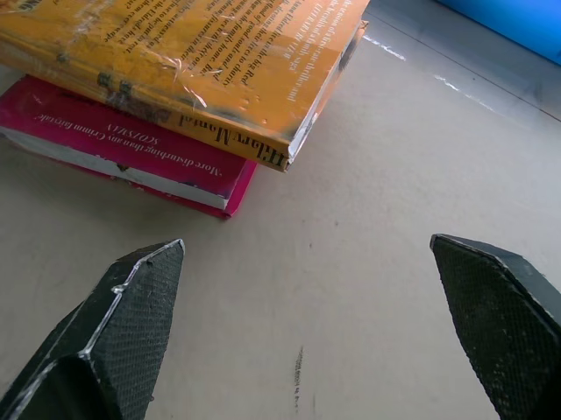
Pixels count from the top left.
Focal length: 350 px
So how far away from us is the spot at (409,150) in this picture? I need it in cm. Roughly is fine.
22 cm
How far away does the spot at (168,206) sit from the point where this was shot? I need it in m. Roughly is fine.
0.17 m
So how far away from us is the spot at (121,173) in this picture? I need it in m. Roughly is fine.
0.16 m
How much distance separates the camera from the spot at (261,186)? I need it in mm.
185 mm
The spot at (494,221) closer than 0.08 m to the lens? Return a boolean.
False
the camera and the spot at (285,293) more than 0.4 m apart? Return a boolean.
False
